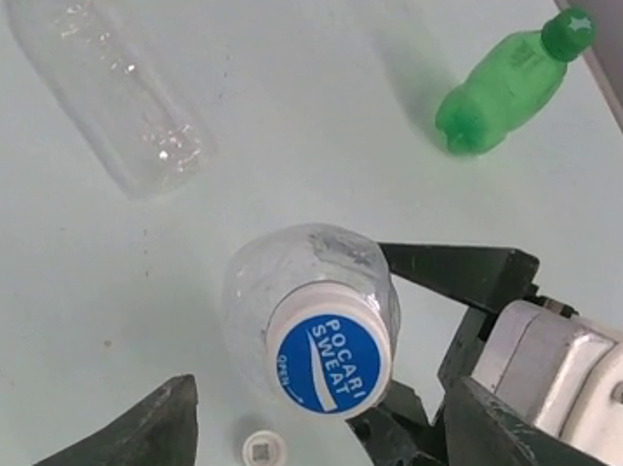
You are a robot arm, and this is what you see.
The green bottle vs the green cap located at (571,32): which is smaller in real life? green cap
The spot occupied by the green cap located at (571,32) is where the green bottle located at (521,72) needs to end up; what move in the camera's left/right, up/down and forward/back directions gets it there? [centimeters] 2.2 to the right / 1.2 up / 4.3 back
